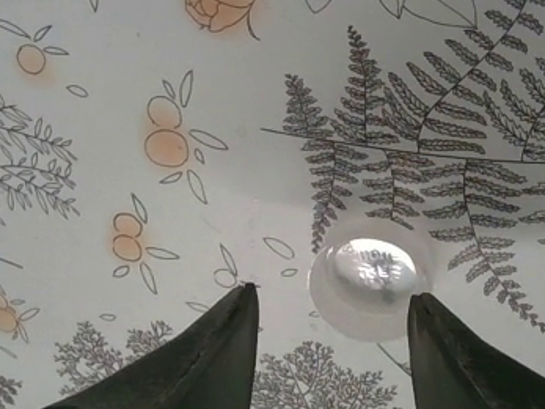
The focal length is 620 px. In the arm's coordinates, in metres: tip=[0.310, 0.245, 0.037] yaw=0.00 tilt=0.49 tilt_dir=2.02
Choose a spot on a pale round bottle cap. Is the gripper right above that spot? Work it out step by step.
Pale round bottle cap: pixel (371, 288)
Going straight down, the gripper lands at: (353, 255)
Error right in the image ≈ 0.005 m
Error up in the image ≈ -0.010 m
Image right, in the arm's axes = (cos(yaw), sin(yaw)) = (cos(0.00), sin(0.00)) = (1.000, 0.000)
Image up, in the arm's axes = (-sin(yaw), cos(yaw)) = (0.000, 1.000)
Move = error right · image right + error up · image up = 0.005 · (1.000, 0.000) + (-0.010) · (0.000, 1.000) = (0.005, -0.010) m
New position = tip + move = (0.310, 0.245) + (0.005, -0.010) = (0.315, 0.235) m
Distance to move = √(0.005² + (-0.010)²) = 0.011 m
Lined up (within 0.02 m)? 0.011 < 0.02, so yes
